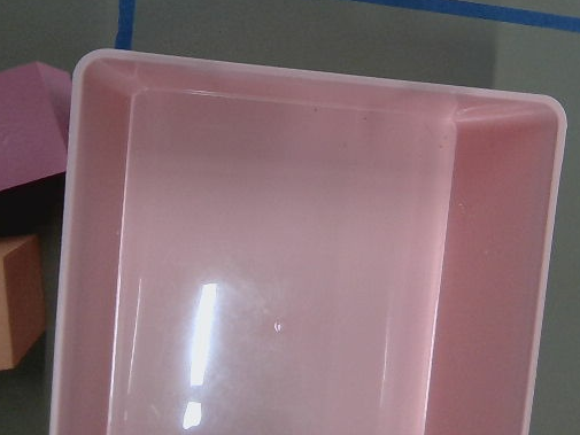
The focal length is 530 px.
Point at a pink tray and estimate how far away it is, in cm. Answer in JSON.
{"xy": [304, 251], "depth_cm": 36.6}
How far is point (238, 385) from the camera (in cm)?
36.6
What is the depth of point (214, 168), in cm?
35.4
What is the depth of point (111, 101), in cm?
30.0
